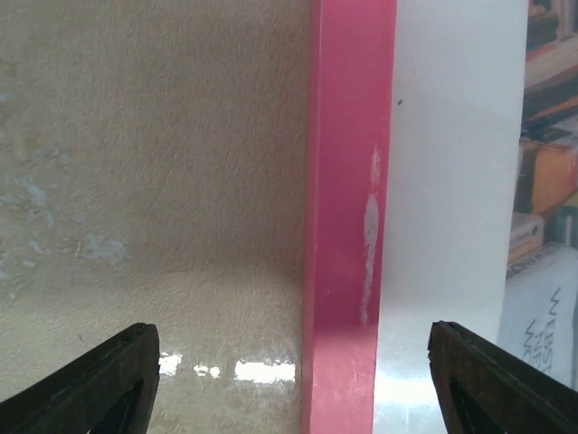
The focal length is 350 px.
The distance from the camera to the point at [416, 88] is 12 cm.
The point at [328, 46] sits 10 cm from the camera.
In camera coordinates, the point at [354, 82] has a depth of 10 cm.
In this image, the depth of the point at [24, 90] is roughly 10 cm.
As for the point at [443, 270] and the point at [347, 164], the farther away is the point at [443, 270].
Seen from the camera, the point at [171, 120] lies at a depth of 11 cm.
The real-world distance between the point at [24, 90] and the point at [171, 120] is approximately 4 cm.
